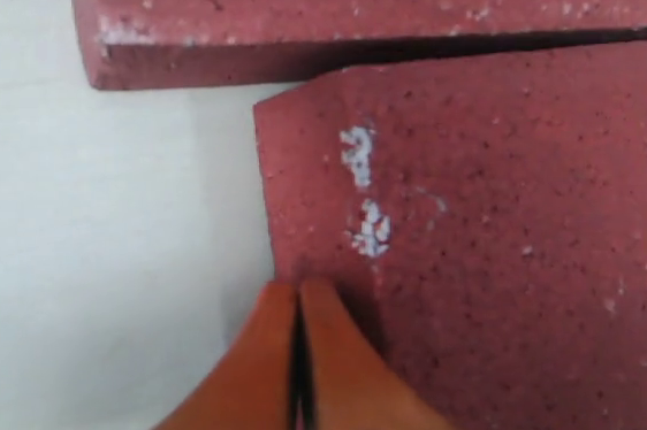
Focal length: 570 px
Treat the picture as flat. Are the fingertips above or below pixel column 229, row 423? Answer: Above
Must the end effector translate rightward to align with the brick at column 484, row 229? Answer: Yep
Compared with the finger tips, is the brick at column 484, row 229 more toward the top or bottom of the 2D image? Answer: Top
